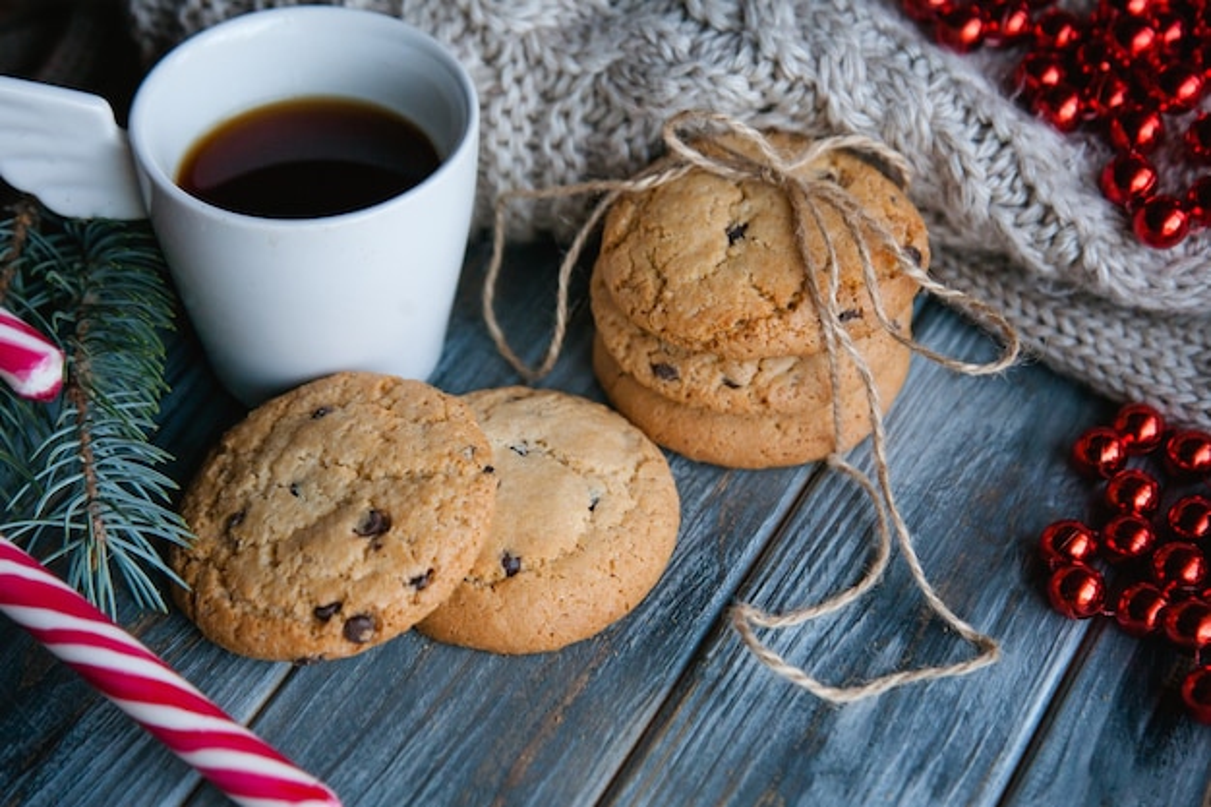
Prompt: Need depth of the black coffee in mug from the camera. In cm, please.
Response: approx. 42 centimeters

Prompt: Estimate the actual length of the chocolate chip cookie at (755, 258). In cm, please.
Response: approx. 7 centimeters

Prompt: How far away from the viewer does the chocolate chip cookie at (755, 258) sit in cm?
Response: approx. 41 centimeters

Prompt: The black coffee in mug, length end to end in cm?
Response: approx. 6 centimeters

